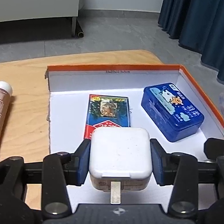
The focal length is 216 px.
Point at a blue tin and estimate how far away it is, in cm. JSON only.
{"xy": [172, 118], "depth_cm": 27.9}
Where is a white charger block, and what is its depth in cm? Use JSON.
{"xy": [120, 154], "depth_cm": 12.9}
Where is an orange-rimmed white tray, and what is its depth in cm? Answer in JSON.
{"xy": [163, 157], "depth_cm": 11.4}
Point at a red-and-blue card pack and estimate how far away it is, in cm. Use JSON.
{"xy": [108, 113], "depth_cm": 28.9}
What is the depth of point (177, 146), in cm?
28.3
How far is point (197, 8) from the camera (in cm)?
125.4
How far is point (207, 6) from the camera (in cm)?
121.8
